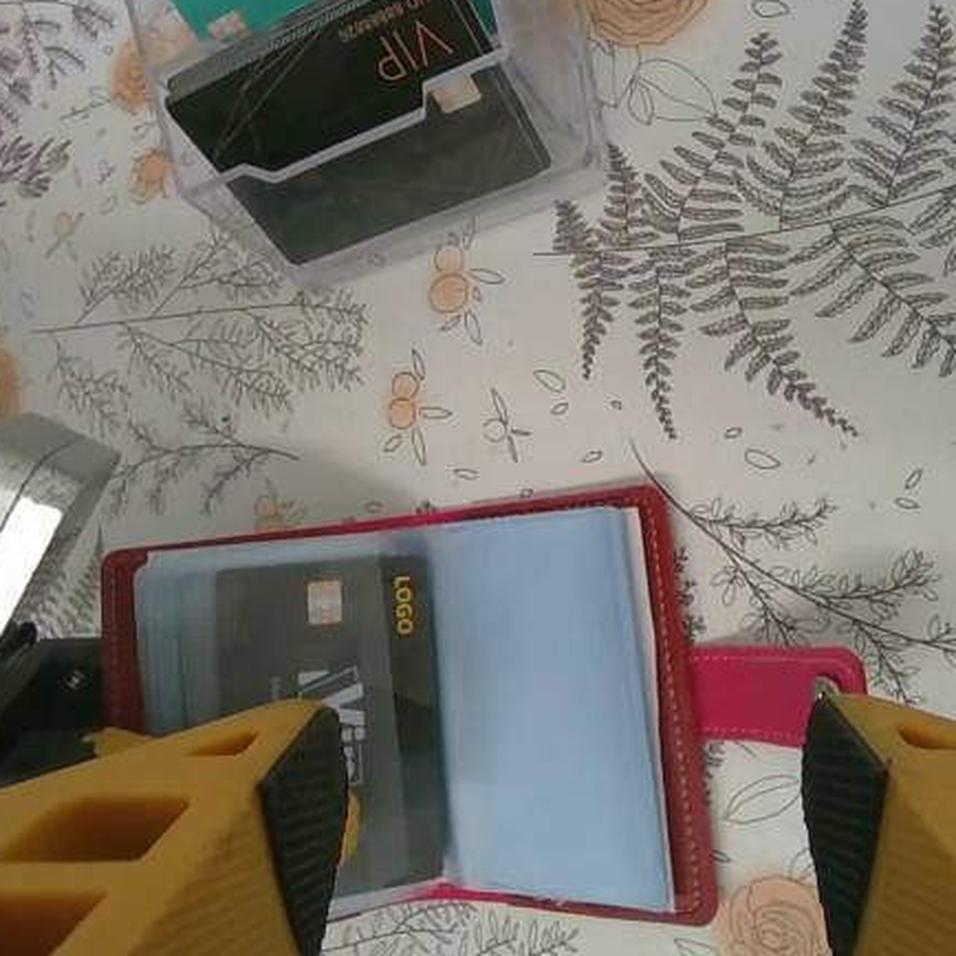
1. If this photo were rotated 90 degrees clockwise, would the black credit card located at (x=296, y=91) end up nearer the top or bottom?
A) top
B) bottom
A)
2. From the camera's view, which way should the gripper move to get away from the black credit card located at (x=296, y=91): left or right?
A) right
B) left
A)
